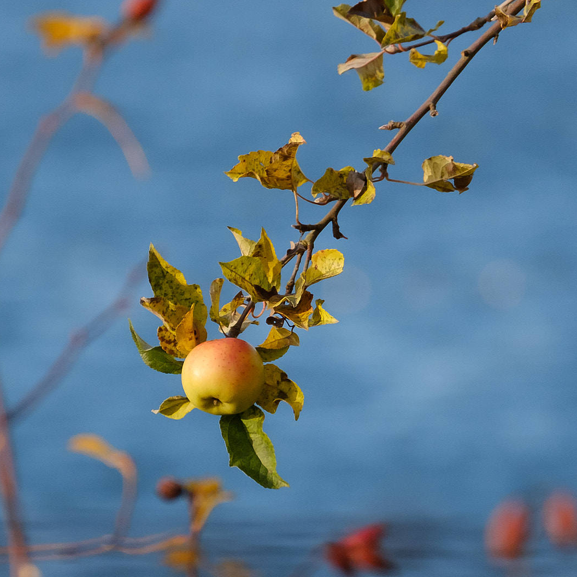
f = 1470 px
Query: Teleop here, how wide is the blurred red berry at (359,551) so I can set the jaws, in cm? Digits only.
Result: 2.3
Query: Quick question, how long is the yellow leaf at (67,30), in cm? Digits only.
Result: 4.5
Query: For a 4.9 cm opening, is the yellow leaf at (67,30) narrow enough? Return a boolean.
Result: true
